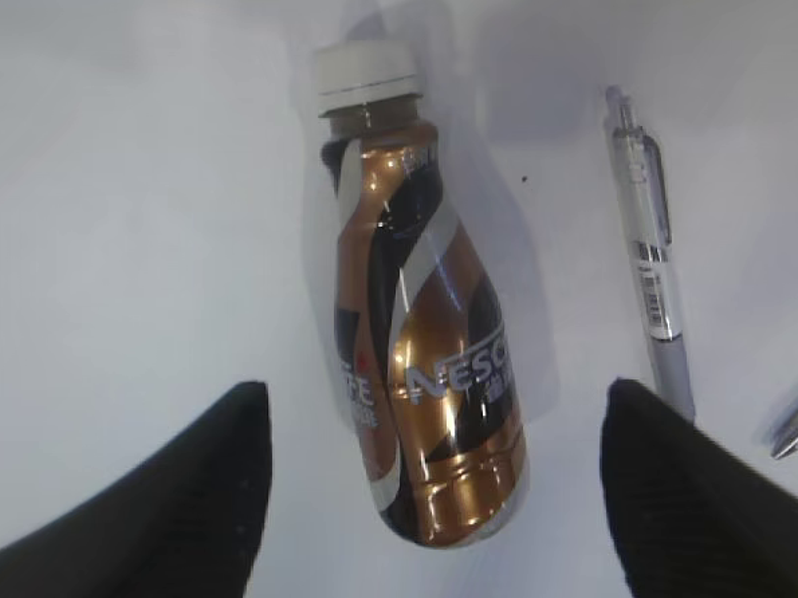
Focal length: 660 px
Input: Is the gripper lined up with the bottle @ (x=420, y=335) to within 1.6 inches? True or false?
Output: True
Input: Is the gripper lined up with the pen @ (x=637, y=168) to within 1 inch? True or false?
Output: False
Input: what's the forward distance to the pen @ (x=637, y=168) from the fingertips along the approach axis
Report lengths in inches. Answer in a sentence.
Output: Along the tool axis, the pen @ (x=637, y=168) sits beyond the tool tip by 5.3 inches.
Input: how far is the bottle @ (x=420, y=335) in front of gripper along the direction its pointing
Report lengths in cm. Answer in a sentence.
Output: Depth-wise, along the approach, the bottle @ (x=420, y=335) lies in front of the fingers by 7.5 centimetres.
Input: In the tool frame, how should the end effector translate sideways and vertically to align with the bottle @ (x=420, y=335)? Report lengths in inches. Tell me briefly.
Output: The gripper should go 0.2 inches left and 0.8 inches down.
